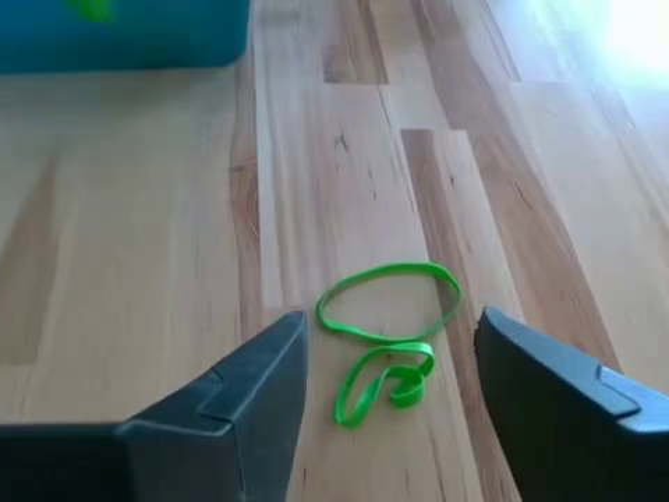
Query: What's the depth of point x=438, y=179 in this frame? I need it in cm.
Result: 26.5
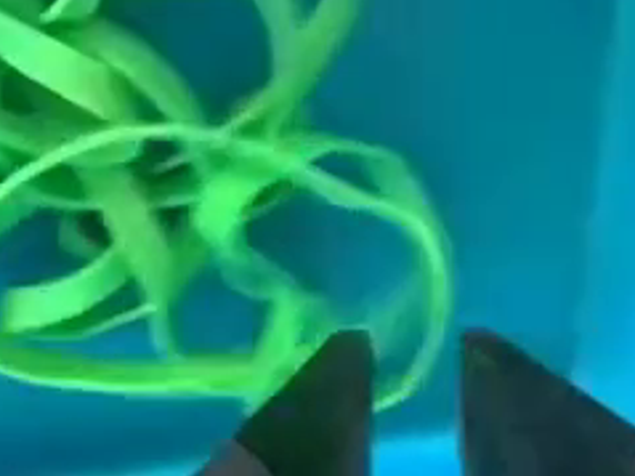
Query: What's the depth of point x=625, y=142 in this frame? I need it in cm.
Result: 16.1
